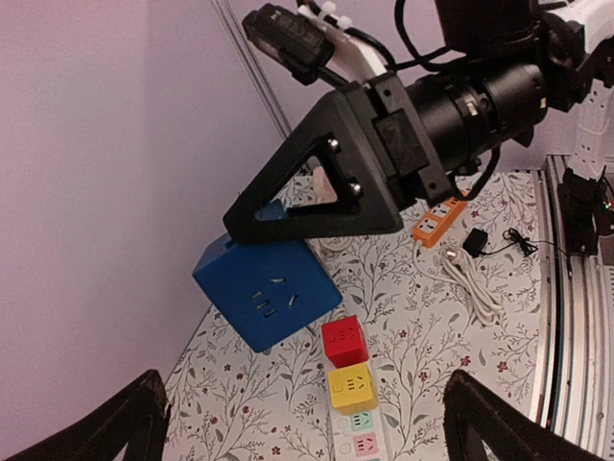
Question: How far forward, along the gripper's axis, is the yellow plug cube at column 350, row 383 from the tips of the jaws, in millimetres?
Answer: 231mm.

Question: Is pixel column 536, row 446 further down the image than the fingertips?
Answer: Yes.

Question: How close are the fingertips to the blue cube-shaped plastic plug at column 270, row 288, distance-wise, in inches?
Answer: 3.2in.

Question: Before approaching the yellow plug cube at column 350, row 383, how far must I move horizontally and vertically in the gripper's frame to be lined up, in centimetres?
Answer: 6.5cm to the right and 29.6cm down.

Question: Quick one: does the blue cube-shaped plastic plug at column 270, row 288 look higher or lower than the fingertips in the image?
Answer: Higher.

